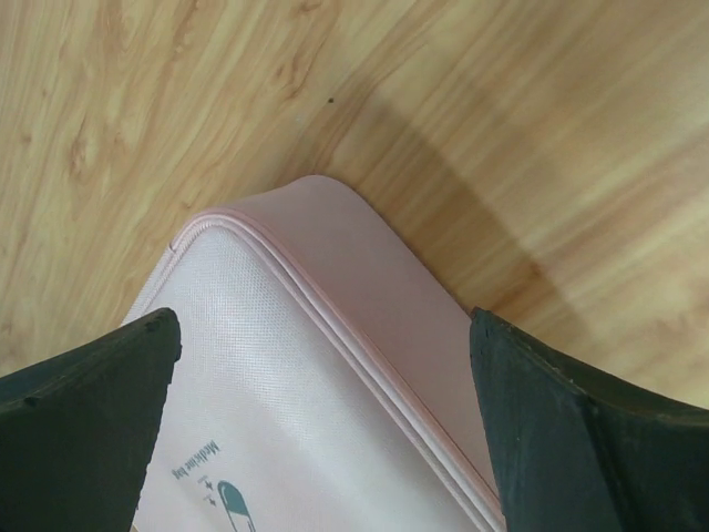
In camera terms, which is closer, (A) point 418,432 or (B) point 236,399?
(A) point 418,432

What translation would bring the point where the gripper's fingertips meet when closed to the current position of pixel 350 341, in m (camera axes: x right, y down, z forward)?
(0.010, 0.013, 0.038)

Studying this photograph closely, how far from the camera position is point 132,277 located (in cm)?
39.7

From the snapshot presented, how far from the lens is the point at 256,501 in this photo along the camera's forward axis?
23.5 centimetres

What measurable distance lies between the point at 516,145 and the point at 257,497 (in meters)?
0.21

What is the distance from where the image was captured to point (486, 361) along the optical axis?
12.8 cm

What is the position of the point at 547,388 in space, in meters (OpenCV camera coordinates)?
(0.036, 0.023, 0.090)

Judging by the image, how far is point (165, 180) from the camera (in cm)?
34.2

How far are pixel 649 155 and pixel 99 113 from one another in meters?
0.36

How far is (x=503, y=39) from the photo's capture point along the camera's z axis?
21.4cm

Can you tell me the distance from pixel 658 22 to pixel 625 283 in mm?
108

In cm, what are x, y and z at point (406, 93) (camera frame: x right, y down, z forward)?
(2.6, -8.8, 24.2)

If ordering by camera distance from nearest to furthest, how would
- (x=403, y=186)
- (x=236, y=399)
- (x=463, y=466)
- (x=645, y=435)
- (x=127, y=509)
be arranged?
1. (x=645, y=435)
2. (x=127, y=509)
3. (x=463, y=466)
4. (x=236, y=399)
5. (x=403, y=186)

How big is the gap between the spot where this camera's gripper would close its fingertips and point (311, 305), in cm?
4.0

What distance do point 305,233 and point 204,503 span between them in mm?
165

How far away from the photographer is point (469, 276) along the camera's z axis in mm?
256

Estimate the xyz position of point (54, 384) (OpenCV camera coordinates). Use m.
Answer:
(-0.056, 0.022, 0.086)

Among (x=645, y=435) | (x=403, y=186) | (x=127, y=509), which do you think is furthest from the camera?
(x=403, y=186)

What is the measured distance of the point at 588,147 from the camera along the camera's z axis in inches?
8.32

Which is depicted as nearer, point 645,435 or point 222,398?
point 645,435

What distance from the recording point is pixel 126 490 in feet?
0.36

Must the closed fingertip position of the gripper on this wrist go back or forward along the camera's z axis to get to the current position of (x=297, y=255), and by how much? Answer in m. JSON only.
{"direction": "forward", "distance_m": 0.046}

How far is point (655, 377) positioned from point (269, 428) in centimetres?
18.2

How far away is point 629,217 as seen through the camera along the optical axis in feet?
0.70

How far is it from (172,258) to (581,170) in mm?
190

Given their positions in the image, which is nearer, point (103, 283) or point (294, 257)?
point (294, 257)

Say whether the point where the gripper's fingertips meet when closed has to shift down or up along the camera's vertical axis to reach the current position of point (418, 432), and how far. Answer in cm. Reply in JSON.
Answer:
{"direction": "down", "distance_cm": 4.7}
